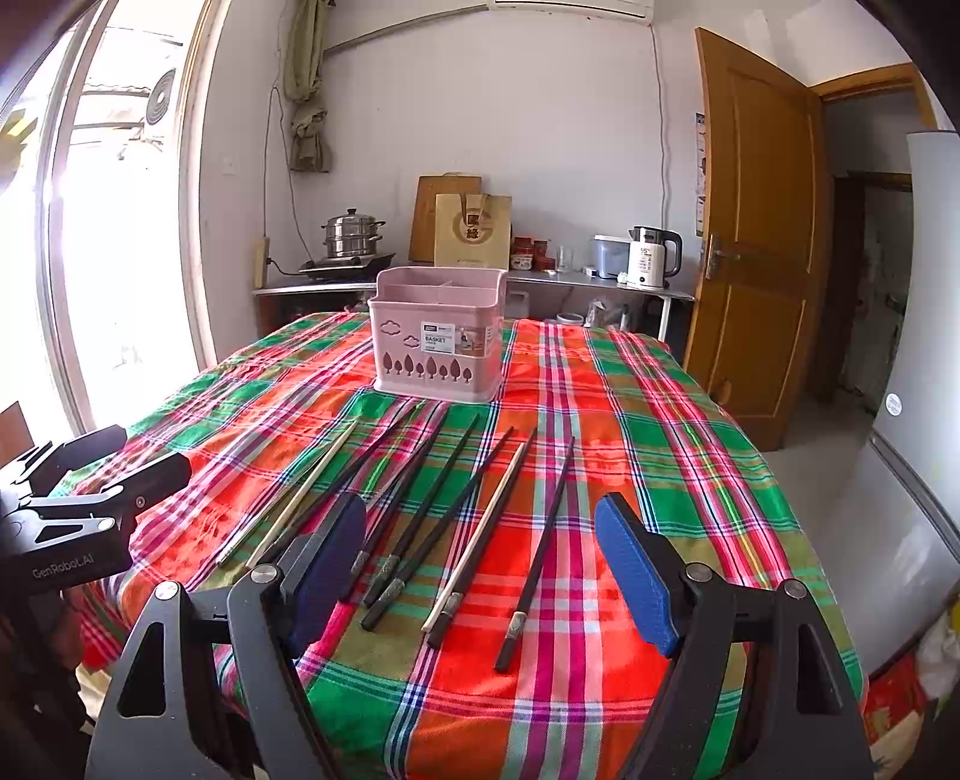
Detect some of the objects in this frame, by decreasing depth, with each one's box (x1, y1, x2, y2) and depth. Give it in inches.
brown cutting board: [408, 175, 482, 263]; 64.6 in
stainless steel pot: [325, 209, 386, 258]; 55.8 in
brown paper bag: [434, 194, 512, 269]; 55.0 in
electric kettle: [626, 226, 682, 289]; 46.8 in
pink plastic basket: [369, 267, 506, 403]; 15.4 in
black chopstick: [340, 406, 450, 602]; 12.0 in
black chopstick: [361, 427, 514, 631]; 8.3 in
black chopstick: [259, 404, 421, 563]; 8.1 in
black chopstick: [362, 415, 479, 607]; 7.9 in
black chopstick: [494, 439, 575, 673]; 6.9 in
black chopstick: [427, 427, 537, 649]; 6.6 in

